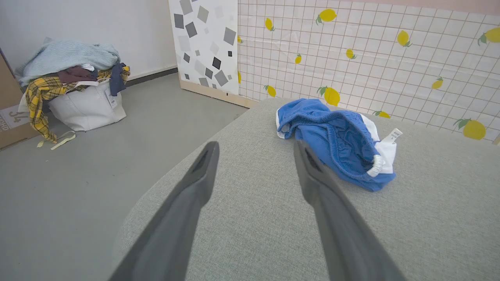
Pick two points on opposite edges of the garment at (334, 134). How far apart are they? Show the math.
Physical size ≈ 21.7 cm
Edge pixels: (288, 103), (395, 176)
Apparent size = √((395 - 288)² + (176 - 103)²) = 130 px
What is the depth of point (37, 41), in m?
1.045
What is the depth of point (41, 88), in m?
0.837
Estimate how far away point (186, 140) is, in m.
1.015
